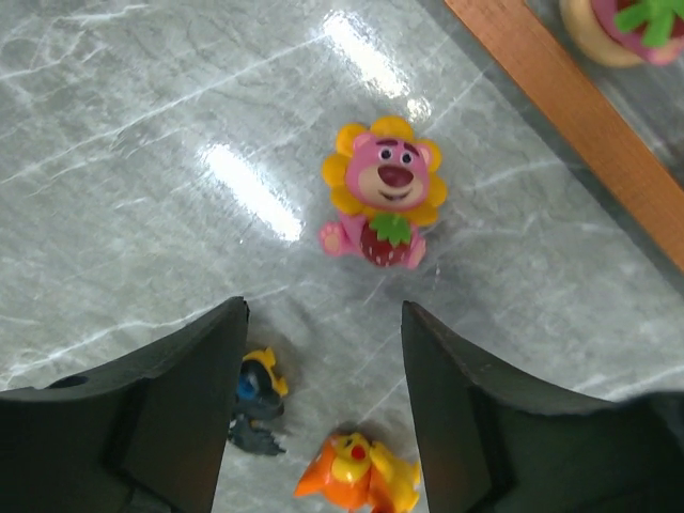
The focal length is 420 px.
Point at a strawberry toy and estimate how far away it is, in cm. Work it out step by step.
Location: (386, 235)
Edges: (360, 239), (410, 239)
Size in the image = 410 - 360 = 50 px
Physical size ≈ 2.0 cm
Distance from the camera = focal length * physical size / size in the image = 420 * 2.0 / 50 = 16.8 cm
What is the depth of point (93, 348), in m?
0.250
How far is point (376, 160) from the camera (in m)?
0.174
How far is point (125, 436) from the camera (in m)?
0.065
